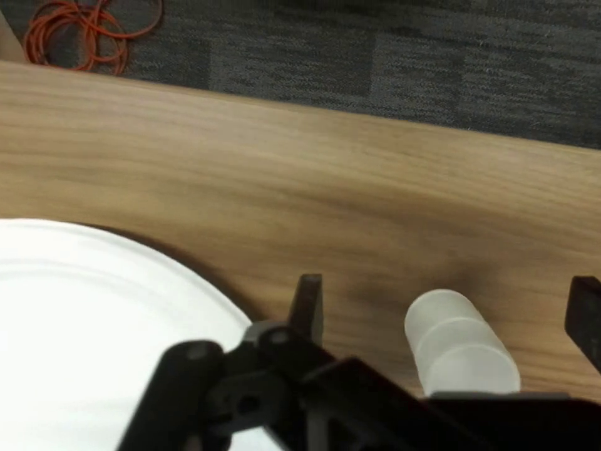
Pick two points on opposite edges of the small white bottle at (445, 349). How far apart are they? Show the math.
Physical size: about 3.0 cm
Opposite edges: (414, 359), (496, 334)
Size in the image = sqrt((496 - 414)^2 + (359 - 334)^2) = 86 px
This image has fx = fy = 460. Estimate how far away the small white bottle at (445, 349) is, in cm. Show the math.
Distance from the camera = focal length * physical size / size in the image = 460 * 3.0 / 86 = 16.0 cm
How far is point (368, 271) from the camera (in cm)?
20.2
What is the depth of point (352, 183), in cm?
19.3
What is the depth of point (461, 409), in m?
0.091
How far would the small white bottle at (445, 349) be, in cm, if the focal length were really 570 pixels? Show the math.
Distance from the camera = focal length * physical size / size in the image = 570 * 3.0 / 86 = 19.9 cm
